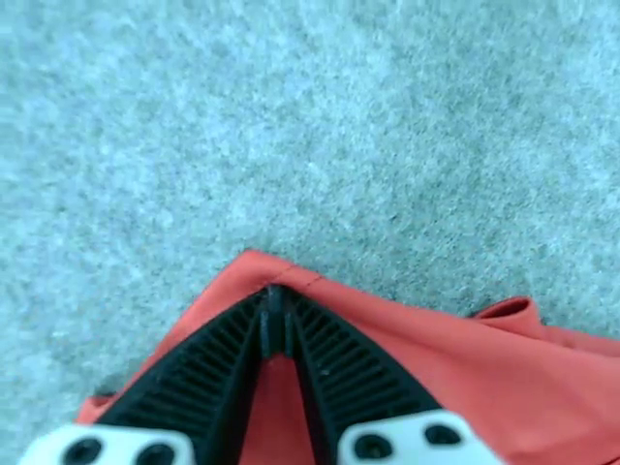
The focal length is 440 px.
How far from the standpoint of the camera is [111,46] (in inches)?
3.81

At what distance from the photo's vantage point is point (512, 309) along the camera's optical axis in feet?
0.451

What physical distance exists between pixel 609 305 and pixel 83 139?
169 millimetres

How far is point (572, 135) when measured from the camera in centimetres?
13.0

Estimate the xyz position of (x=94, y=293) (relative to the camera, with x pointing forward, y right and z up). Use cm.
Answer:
(10.7, -4.9, -1.6)

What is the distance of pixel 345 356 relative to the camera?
94mm

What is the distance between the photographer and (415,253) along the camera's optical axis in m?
0.126

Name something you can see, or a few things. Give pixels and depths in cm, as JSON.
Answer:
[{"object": "red shirt", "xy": [455, 379], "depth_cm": 13.1}]

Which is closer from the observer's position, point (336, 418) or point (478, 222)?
point (336, 418)

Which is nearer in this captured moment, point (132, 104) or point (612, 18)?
point (132, 104)

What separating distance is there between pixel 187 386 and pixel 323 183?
5.8 cm

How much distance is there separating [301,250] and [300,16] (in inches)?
2.25

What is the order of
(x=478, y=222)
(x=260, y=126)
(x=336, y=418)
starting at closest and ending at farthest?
1. (x=336, y=418)
2. (x=260, y=126)
3. (x=478, y=222)

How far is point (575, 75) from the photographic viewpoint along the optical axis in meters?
0.126

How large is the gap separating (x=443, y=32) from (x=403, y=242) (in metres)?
0.056

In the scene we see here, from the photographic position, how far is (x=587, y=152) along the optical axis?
13.3 cm

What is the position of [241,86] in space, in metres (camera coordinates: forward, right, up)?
(0.104, -0.013, 0.033)

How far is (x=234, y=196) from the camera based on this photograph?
0.358 feet
